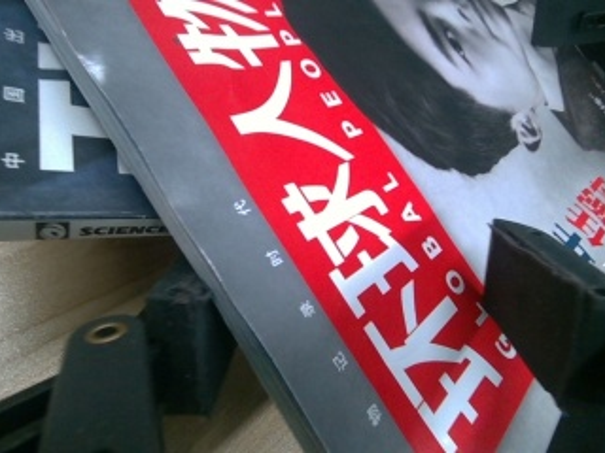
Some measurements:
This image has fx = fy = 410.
Need to know if pixel (566, 225) is further from the camera than the cover at pixel (375, 189). Format: JSON

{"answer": true}

Where along the depth axis is pixel (515, 353), counting from the camera, in meters? Format: JSON

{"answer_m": 0.088}

whats closer to the camera pixel (346, 367) or pixel (534, 112)
Format: JSON

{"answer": "pixel (346, 367)"}

Tell me how far it is between the cover at pixel (375, 189) and pixel (534, 112). (in meters) Format: JSON

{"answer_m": 0.115}

Which is farther away in this picture, pixel (80, 65) or pixel (464, 65)? Format: JSON

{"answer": "pixel (464, 65)"}

If I'm looking through this camera, how far away is pixel (537, 201), in meters? Format: JSON

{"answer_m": 0.142}

how far is pixel (515, 353) from pixel (80, 65) in real life
(in meters) Format: JSON

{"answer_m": 0.106}

